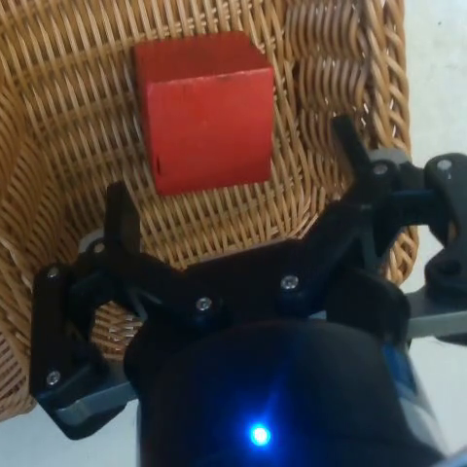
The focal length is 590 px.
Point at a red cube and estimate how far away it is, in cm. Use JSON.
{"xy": [204, 85], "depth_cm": 23.3}
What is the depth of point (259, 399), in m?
0.108
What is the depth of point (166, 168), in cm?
25.2
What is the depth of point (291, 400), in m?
0.106
